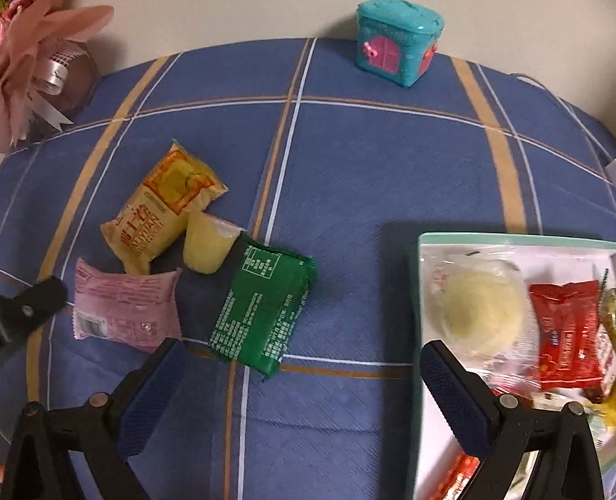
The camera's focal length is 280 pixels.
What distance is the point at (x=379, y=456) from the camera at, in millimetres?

About 138 mm from the camera.

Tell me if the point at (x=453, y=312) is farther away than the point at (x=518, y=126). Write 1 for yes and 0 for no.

0

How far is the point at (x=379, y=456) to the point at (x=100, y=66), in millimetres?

About 641 mm apart.

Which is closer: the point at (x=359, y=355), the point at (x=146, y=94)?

Should be the point at (x=359, y=355).

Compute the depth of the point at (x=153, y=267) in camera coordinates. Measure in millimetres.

Maybe 190 mm.

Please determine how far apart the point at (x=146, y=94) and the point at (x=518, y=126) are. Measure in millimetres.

Around 459 mm, point to point.

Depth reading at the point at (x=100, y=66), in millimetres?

I'd estimate 312 mm.

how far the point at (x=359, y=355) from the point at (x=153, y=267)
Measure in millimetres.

I'd say 161 mm.

